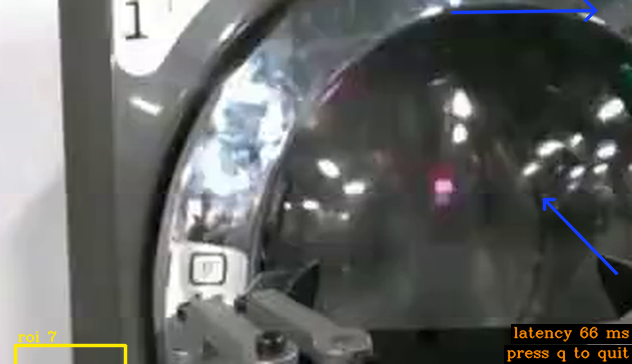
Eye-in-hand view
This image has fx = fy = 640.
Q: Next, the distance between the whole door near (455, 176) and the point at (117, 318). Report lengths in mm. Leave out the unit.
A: 307
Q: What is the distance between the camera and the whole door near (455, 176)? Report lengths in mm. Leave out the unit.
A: 585
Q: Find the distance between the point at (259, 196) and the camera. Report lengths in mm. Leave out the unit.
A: 548
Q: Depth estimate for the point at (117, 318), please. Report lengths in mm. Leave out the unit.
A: 561
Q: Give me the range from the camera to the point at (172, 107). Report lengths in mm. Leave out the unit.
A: 558
